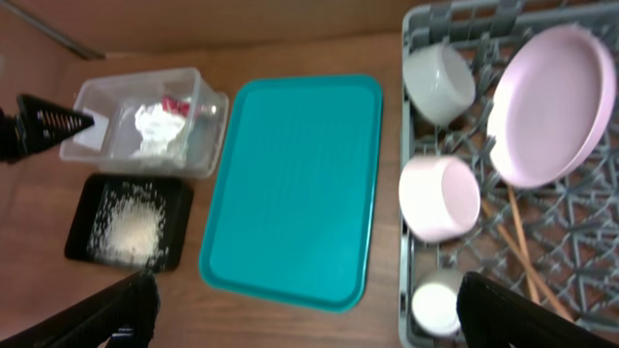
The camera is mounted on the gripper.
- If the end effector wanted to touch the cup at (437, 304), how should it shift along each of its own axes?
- right 5.8 in, then down 8.3 in, then forward 7.4 in
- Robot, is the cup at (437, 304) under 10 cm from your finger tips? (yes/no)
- no
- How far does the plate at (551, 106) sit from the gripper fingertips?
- 16.3 in
